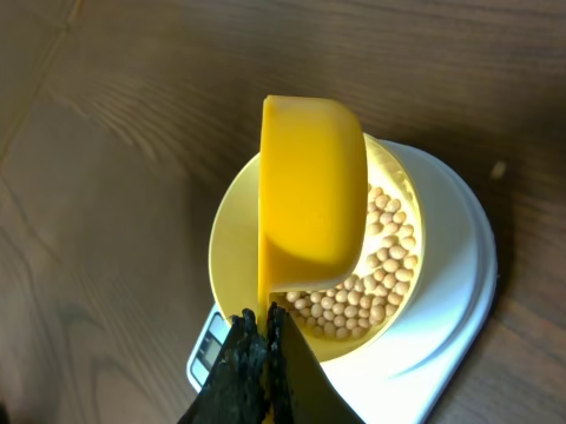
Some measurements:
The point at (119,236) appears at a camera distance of 0.423 m.
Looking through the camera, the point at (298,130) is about 0.103 m away.
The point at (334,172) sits 0.100 m from the camera.
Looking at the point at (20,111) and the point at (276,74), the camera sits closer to the point at (276,74).
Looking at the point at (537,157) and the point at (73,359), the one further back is the point at (73,359).
